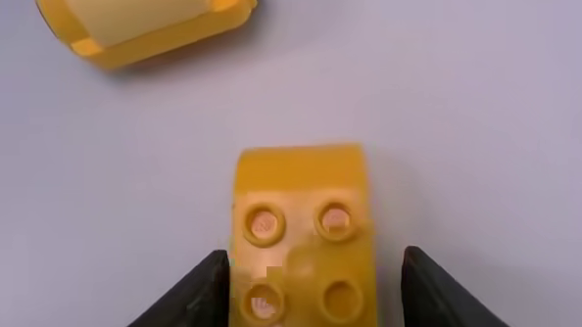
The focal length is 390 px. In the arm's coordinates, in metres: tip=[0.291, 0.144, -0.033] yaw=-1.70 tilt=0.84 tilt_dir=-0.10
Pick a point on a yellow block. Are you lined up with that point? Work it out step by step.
Yellow block: at (301, 271)
Where the gripper would land if lowered vertically: (317, 270)
Offset right in the image ≈ -0.002 m
Offset up in the image ≈ 0.000 m
Image right, in the arm's axes = (cos(yaw), sin(yaw)) = (cos(-1.70), sin(-1.70)) = (-0.129, -0.992)
Image up, in the arm's axes = (-sin(yaw), cos(yaw)) = (0.992, -0.129)
Move = offset right × image right + offset up × image up = -0.002 × (-0.129, -0.992) + 0.000 × (0.992, -0.129) = (0.000, 0.002) m
Target = tip + move = (0.291, 0.144) + (0.000, 0.002) = (0.291, 0.146) m
Distance to move = √(0.000² + 0.002²) = 0.002 m
Lined up (within 0.02 m)? 0.002 < 0.02, so yes
